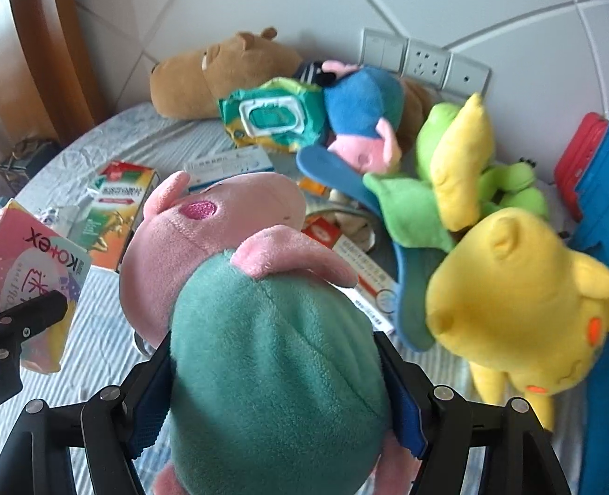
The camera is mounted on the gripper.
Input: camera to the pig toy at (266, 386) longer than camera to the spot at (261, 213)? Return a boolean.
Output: false
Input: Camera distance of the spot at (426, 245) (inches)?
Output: In this image, the depth of the spot at (426, 245) is roughly 11.2 in.
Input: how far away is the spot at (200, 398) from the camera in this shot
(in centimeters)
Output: The spot at (200, 398) lies at roughly 7.4 cm from the camera.
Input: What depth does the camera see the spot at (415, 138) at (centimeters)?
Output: The distance between the lens and the spot at (415, 138) is 41.4 cm.
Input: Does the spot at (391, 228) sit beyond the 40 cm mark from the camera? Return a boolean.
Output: false
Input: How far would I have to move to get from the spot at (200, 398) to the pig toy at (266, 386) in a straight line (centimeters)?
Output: The vector from the spot at (200, 398) to the pig toy at (266, 386) has a length of 2.1 cm.
